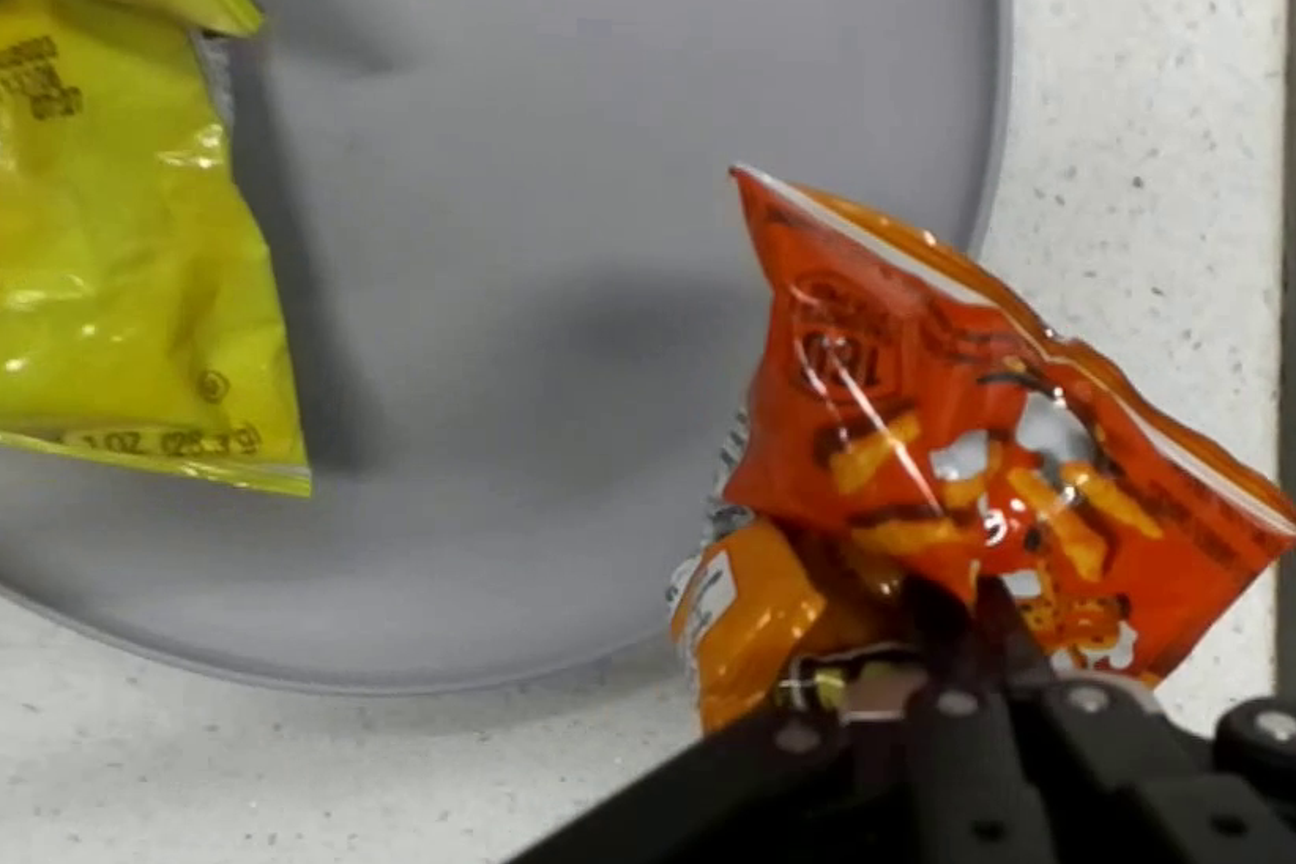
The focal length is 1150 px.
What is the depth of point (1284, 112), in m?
0.24
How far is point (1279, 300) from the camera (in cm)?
25.9
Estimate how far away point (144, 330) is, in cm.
20.5
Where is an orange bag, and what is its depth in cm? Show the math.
Pixel: (951, 445)
Opposite edges: (768, 339), (1253, 578)
Apparent size = √((1253 - 768)² + (578 - 339)²) = 541 px
Physical size ≈ 7.3 cm
Distance from the camera = focal length × physical size / apparent size = 1150 × 7.3 / 541 = 15.5 cm
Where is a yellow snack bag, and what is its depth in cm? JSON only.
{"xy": [5, 279], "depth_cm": 19.1}
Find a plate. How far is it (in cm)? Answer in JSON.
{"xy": [495, 122], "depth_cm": 23.0}
